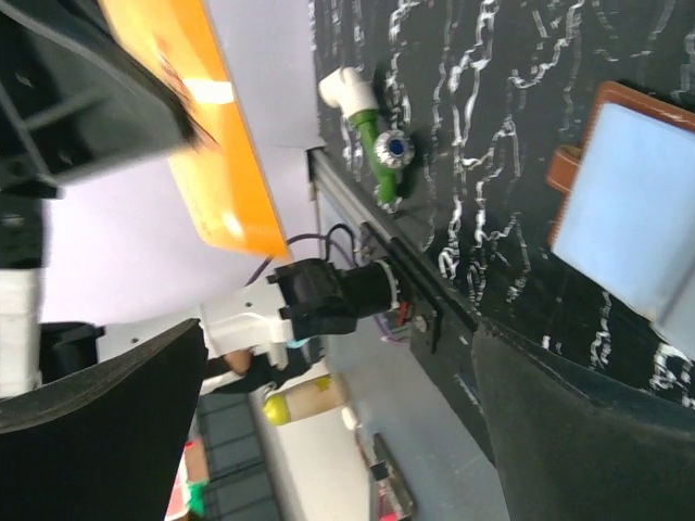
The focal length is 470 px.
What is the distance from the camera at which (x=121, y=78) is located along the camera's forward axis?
0.140 meters

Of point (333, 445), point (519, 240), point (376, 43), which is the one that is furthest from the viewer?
point (333, 445)

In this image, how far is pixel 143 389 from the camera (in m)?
0.101

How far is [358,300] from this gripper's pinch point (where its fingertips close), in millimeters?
398

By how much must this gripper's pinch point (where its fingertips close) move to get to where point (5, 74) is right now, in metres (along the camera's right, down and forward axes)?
(-0.118, -0.087, 0.016)

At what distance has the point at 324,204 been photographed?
31.95 inches

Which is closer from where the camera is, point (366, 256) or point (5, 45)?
point (5, 45)

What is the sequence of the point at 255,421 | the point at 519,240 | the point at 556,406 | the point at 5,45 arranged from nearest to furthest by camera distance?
1. the point at 556,406
2. the point at 5,45
3. the point at 519,240
4. the point at 255,421

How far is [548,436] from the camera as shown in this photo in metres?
0.093

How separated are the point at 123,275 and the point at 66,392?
2.480ft

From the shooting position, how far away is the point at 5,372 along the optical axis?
36.5cm

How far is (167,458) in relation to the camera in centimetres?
11.4

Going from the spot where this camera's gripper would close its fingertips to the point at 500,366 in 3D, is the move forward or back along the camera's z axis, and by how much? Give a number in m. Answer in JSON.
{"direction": "back", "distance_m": 0.027}

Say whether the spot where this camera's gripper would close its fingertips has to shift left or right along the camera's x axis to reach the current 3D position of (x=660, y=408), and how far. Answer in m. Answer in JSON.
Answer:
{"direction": "right", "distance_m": 0.055}

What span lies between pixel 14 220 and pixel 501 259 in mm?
332

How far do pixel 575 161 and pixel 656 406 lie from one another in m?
0.213

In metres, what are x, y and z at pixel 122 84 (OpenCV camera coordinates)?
(-0.069, -0.054, 0.143)

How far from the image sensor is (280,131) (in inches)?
29.22

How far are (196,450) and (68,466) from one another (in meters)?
2.710

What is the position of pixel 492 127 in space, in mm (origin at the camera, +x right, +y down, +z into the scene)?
(104, -96, 340)

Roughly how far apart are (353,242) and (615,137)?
0.492m

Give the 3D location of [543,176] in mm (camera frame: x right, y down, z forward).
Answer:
(127, -54, 305)

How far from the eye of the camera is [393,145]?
1.467 ft

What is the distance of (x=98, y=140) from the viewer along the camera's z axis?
16.9cm

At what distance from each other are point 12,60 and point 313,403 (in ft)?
3.015

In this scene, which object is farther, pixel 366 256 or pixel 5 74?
pixel 366 256

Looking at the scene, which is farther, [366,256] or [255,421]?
[255,421]
